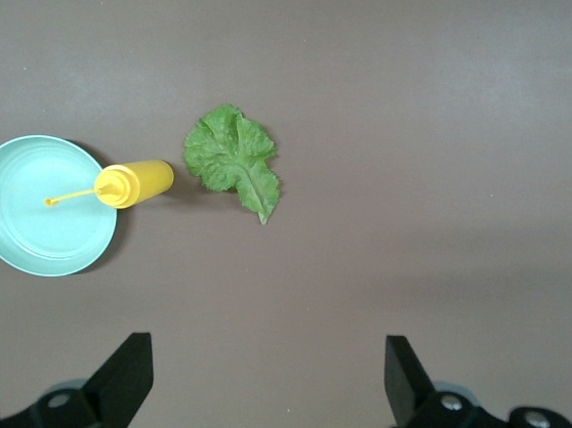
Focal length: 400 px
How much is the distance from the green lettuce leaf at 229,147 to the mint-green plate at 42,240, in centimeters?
approx 30.5 centimeters
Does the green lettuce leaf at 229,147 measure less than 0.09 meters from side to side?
No
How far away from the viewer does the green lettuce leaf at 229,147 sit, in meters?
That's 0.547 meters.
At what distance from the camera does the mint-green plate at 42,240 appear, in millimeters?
Maybe 569 millimeters.
